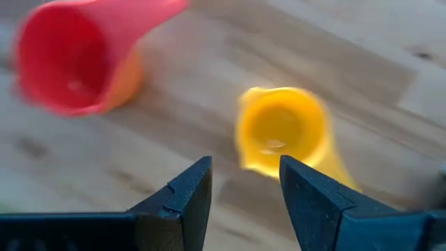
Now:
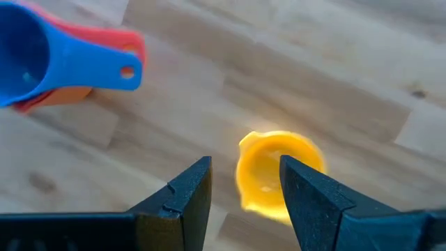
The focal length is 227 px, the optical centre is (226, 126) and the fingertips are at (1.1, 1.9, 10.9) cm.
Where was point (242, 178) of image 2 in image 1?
[243, 137]
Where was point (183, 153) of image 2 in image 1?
[188, 117]
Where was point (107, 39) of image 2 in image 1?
out of view
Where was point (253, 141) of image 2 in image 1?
[255, 96]
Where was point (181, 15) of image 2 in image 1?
out of view
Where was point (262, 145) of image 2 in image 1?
[264, 102]
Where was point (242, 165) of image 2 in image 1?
[244, 122]
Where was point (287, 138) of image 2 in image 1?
[290, 93]
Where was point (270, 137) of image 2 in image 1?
[272, 93]
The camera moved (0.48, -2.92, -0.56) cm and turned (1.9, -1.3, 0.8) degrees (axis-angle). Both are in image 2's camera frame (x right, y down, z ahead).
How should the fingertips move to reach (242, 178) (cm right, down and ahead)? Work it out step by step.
Match in image 1: (243, 137)
Lens distortion: small
With the camera's turn undone = (243, 137) rotated by (-1.9, 1.3, -0.8) degrees = (248, 144)
Disparity in y = 144 − 178 = -34 px
Pixels from centre = 144 − 126 = 18 px
Depth = (focal length × move down − pixels from centre × move ahead) / disparity = (227 × (-2.92) − 18 × (-0.56)) / (-34) = (-662.84 − (-10.08)) / (-34) = -652.76 / (-34) = 19.2 cm
Right of the camera = (x − centre x) × depth / focal length = (242 − 226) × 19.2 / 227 = 1.4 cm
Down from the camera = (y − centre y) × depth / focal length = (178 − 126) × 19.2 / 227 = 4.4 cm
Offset = (right, down, depth) − fingertips = (1.4, 4.4, 19.2) − (1.1, 1.9, 10.9) = (0.3, 2.5, 8.3) cm
Between the fingers? no
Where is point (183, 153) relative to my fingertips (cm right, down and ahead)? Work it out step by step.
Match in image 1: (188, 117)
Lens distortion: small
With the camera's turn undone = (188, 117) rotated by (-1.9, 1.3, -0.8) degrees = (193, 125)
Disparity in y = 125 − 153 = -28 px
Pixels from centre = 125 − 126 = -1 px
Depth = (focal length × move down − pixels from centre × move ahead) / disparity = (227 × (-2.92) − (-1) × (-0.56)) / (-28) = (-662.84 − 0.56) / (-28) = -663.4 / (-28) = 23.7 cm
Right of the camera = (x − centre x) × depth / focal length = (183 − 226) × 23.7 / 227 = -4.5 cm
Down from the camera = (y − centre y) × depth / focal length = (153 − 126) × 23.7 / 227 = 2.8 cm
Offset = (right, down, depth) − fingertips = (-4.5, 2.8, 23.7) − (1.1, 1.9, 10.9) = (-5.6, 0.9, 12.8) cm
Between the fingers? no
